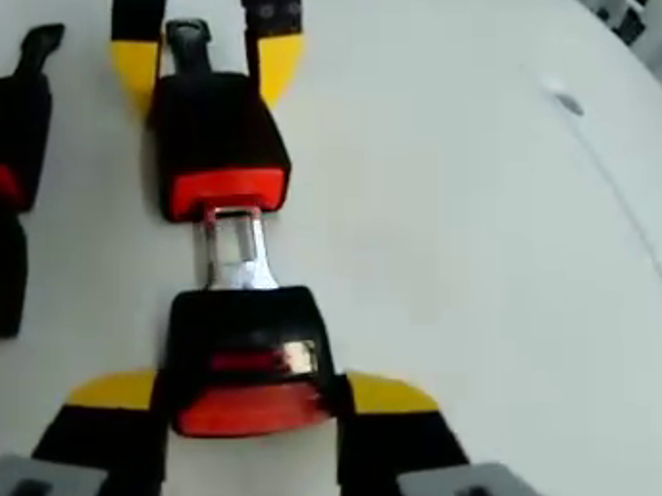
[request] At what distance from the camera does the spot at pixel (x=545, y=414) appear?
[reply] 6.4 inches
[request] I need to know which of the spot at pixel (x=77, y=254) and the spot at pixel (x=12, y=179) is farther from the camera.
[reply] the spot at pixel (x=77, y=254)
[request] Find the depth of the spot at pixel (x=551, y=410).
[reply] 6.5 inches
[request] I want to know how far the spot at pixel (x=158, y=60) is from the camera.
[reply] 6.0 inches
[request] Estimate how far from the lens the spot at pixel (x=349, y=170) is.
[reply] 7.8 inches
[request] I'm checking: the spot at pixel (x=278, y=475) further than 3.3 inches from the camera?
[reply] yes
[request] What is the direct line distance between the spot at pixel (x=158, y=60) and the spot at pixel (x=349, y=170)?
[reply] 4.1 inches
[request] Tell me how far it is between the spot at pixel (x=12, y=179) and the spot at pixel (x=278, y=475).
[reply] 5.6 inches
